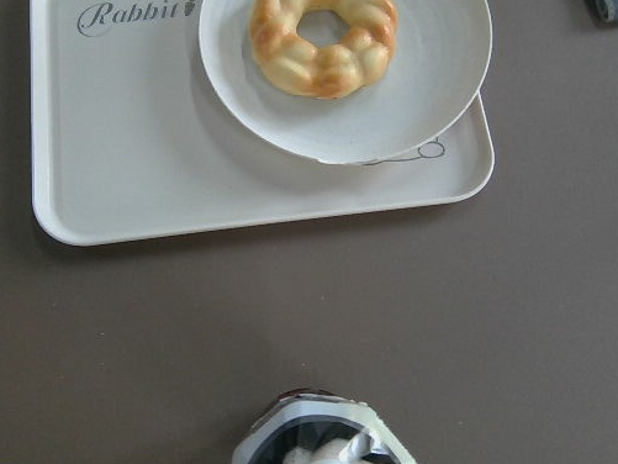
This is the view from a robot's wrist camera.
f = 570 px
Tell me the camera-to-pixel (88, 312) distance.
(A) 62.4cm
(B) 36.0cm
B
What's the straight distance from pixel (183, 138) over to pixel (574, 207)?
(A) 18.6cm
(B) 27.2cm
B
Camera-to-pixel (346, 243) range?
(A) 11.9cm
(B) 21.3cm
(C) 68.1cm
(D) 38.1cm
D
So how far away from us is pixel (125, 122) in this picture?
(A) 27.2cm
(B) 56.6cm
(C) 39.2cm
C
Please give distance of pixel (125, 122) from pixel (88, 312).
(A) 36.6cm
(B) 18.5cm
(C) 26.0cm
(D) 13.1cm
D
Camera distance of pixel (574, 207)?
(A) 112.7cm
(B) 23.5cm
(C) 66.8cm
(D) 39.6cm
D
